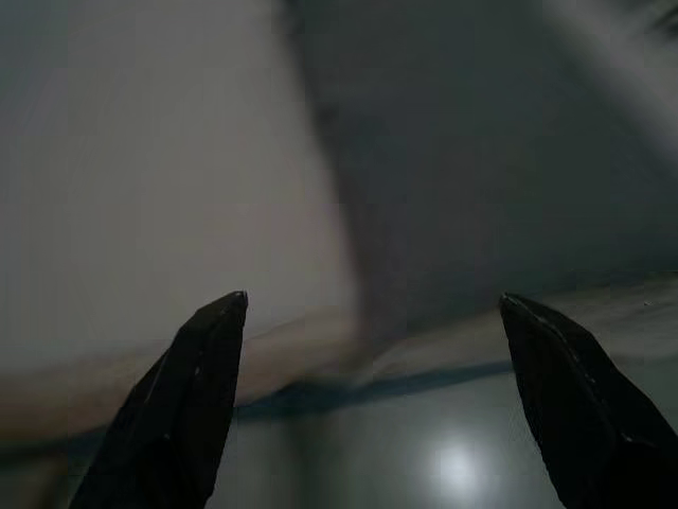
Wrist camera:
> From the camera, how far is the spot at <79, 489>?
around 0.062 m
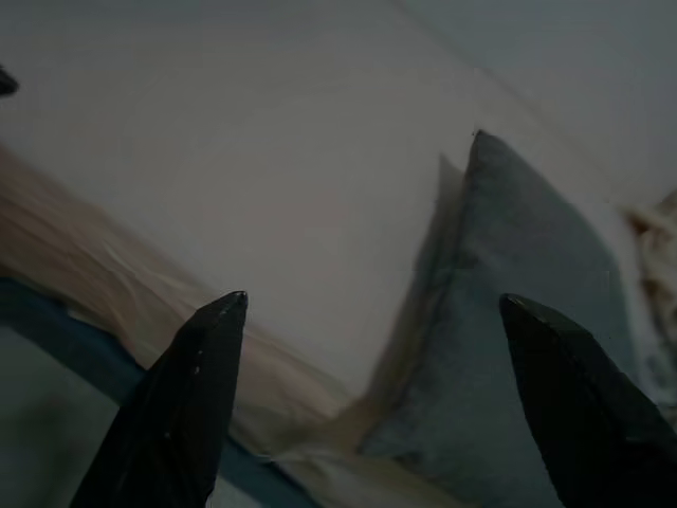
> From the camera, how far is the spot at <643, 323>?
around 0.661 m
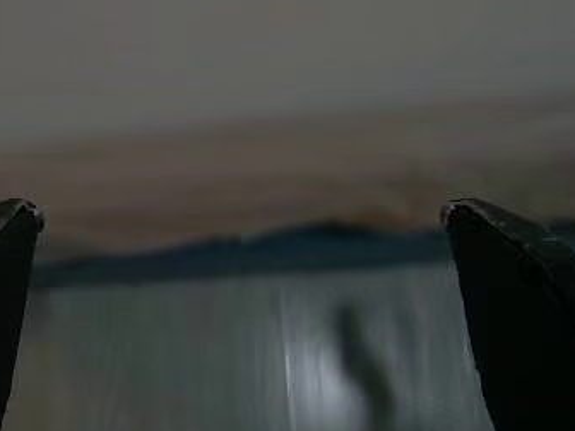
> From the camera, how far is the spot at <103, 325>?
around 0.675 m
